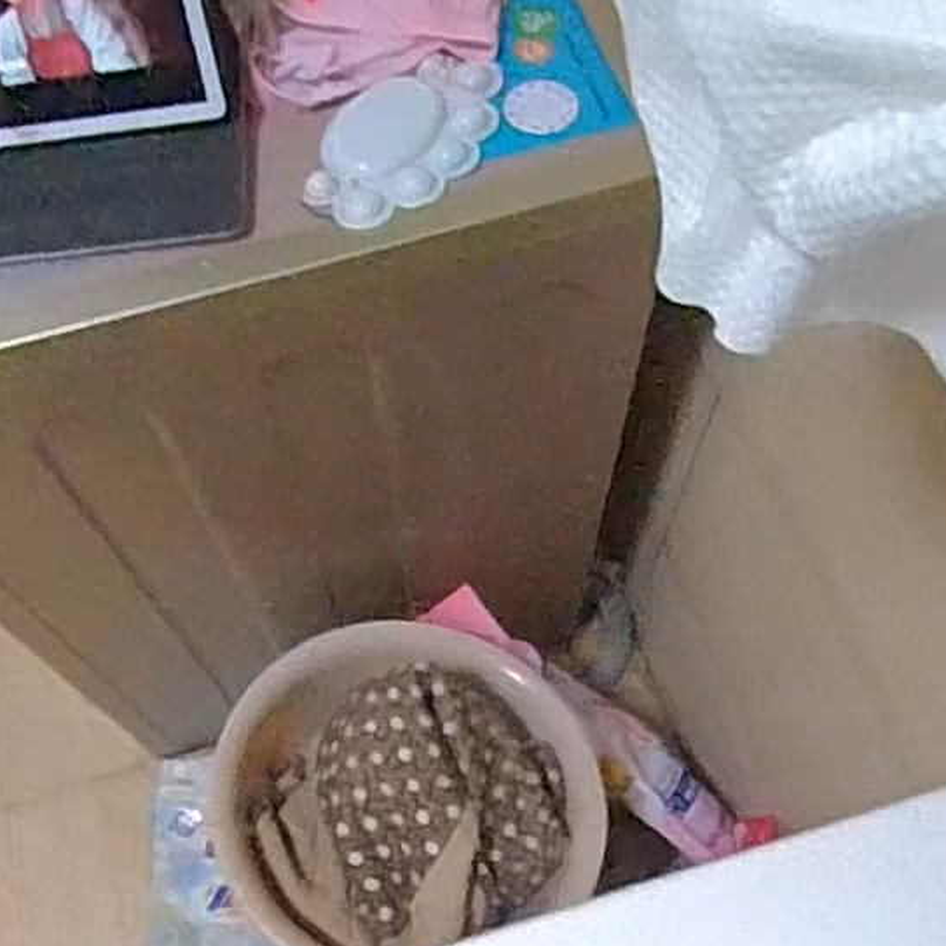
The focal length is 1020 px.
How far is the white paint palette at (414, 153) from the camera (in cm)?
63.9
